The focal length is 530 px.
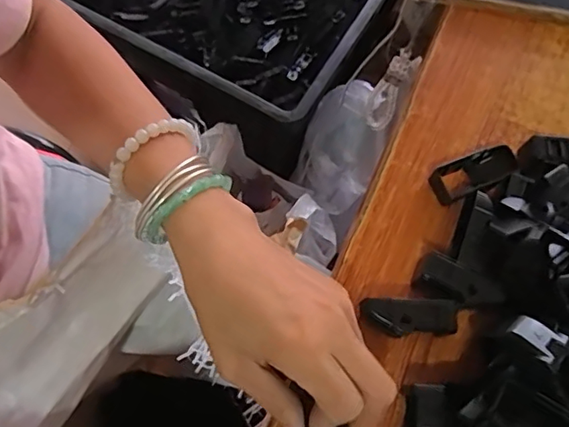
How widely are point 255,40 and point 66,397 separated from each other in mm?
576

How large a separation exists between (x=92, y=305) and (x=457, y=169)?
262 millimetres

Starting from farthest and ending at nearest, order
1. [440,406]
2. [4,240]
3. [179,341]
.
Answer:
[179,341]
[4,240]
[440,406]

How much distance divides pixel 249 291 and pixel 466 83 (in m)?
0.229

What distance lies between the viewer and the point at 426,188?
34.4 cm

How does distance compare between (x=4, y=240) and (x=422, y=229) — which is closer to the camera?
(x=422, y=229)

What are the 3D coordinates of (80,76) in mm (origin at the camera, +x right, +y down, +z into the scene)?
(-119, -80, 303)

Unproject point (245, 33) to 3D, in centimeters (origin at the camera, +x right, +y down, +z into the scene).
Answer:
(-5.8, -26.5, 78.2)

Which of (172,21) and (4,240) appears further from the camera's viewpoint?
(172,21)

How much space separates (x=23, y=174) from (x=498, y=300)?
34.7cm

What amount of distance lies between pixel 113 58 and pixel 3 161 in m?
0.146

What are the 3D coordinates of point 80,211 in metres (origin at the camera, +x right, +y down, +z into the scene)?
(-0.168, -0.001, 0.426)

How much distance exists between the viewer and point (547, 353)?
0.822 ft

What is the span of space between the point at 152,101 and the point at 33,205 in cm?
14.5

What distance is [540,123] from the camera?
1.213 ft

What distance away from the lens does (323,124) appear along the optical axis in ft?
2.645

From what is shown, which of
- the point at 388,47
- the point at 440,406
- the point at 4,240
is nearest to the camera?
the point at 440,406

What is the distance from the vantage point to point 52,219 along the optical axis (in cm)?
41.3

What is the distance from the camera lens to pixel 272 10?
2.639 ft

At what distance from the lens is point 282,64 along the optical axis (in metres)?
0.774

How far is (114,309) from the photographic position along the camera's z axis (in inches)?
14.76

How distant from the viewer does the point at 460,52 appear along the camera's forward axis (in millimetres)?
384

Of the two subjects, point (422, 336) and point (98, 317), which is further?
point (98, 317)
